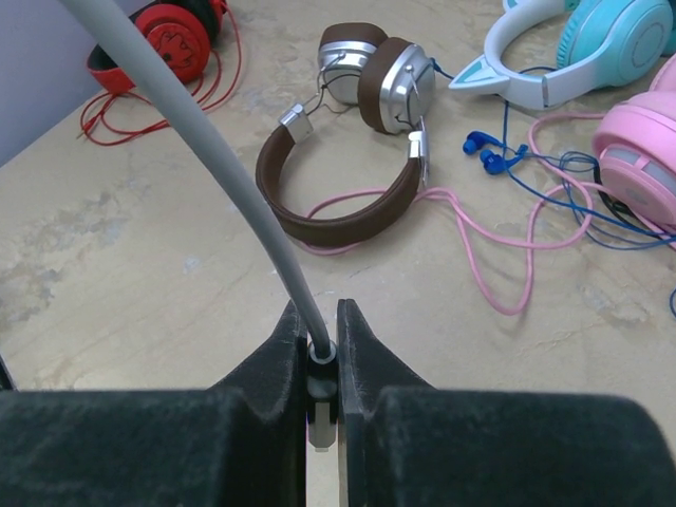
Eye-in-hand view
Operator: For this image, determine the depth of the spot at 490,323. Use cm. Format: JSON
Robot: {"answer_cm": 33}
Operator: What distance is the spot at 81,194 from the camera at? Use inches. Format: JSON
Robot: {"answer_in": 20}
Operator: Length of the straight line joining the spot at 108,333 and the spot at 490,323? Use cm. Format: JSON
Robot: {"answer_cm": 32}
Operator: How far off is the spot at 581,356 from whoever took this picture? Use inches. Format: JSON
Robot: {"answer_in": 12}
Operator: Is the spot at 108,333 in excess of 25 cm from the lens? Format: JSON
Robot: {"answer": true}
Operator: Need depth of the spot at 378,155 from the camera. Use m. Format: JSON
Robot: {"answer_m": 0.43}
